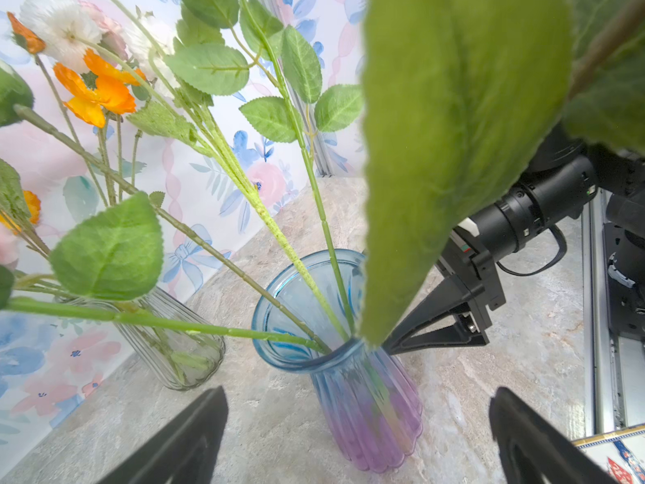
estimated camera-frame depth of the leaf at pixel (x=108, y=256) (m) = 0.103
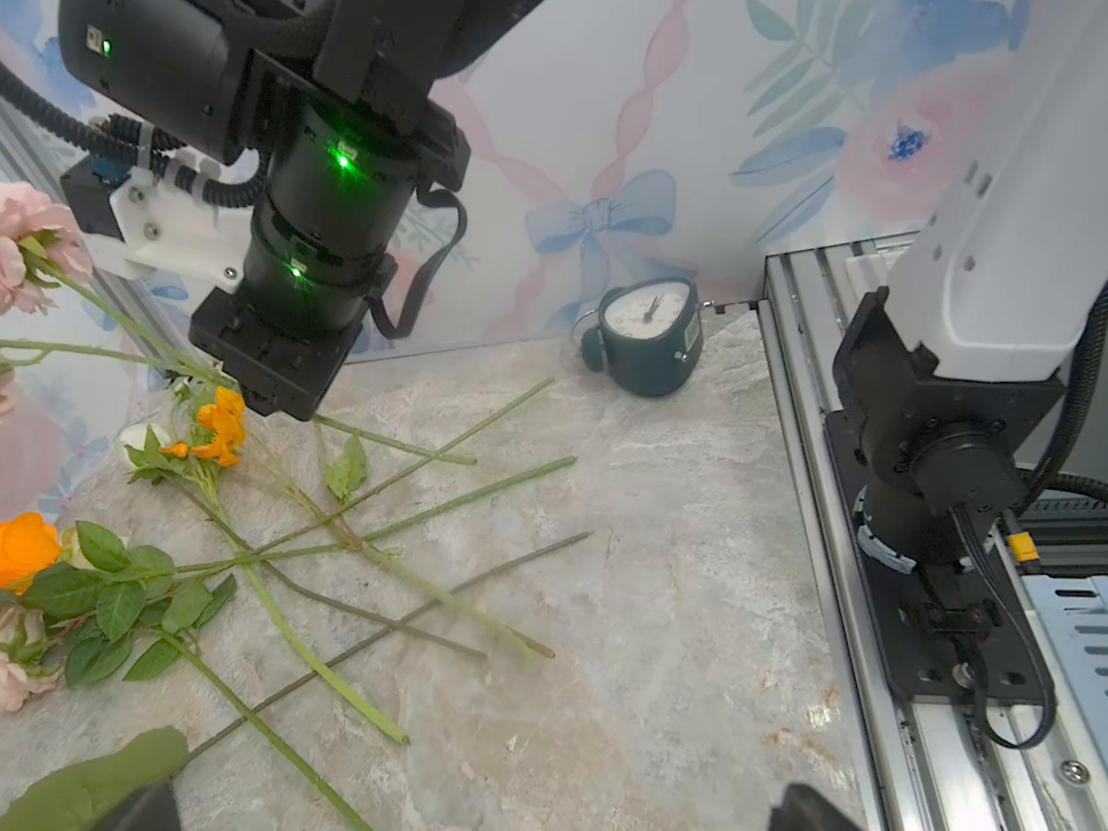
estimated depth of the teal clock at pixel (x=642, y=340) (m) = 0.489
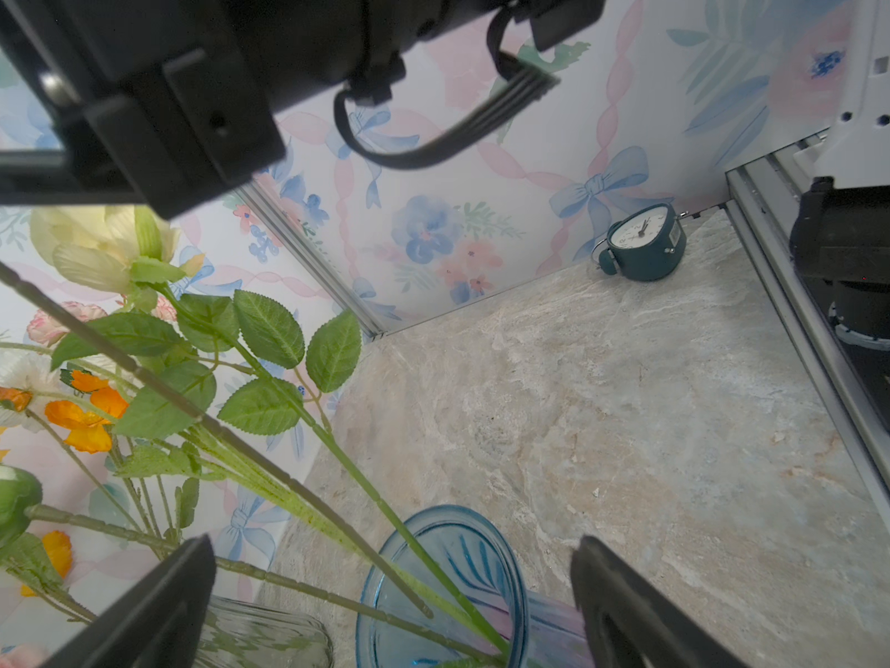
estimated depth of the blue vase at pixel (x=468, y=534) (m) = 0.214
